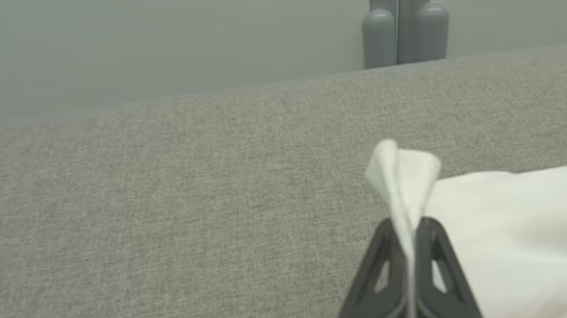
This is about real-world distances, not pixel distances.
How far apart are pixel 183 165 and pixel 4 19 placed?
16.02 inches

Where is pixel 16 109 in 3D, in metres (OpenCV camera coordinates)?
(-0.297, -0.054, 0.617)

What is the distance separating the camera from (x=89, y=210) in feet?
0.72

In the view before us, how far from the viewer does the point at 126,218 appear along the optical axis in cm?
21.2

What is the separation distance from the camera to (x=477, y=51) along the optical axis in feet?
1.92

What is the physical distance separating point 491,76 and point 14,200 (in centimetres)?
24.2

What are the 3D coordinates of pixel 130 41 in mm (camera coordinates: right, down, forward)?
(-158, -124, 564)

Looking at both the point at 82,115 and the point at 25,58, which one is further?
the point at 25,58

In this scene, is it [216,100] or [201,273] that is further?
[216,100]

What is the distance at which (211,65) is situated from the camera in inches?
23.15

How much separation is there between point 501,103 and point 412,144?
0.196 ft

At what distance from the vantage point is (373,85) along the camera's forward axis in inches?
10.23

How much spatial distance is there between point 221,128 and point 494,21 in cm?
44.8

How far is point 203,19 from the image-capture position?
1.801 ft

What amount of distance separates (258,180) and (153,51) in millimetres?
399

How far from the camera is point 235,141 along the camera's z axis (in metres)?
0.24

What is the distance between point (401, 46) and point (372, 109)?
1.208 ft

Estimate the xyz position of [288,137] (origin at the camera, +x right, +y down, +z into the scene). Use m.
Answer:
(0.003, -0.010, 0.235)

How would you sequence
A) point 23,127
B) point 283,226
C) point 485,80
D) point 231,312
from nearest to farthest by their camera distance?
point 231,312
point 283,226
point 485,80
point 23,127

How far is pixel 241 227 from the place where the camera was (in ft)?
0.65

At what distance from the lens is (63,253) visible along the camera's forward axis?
20.5 centimetres

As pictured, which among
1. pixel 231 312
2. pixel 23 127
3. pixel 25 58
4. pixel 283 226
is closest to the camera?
pixel 231 312

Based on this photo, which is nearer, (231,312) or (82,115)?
(231,312)
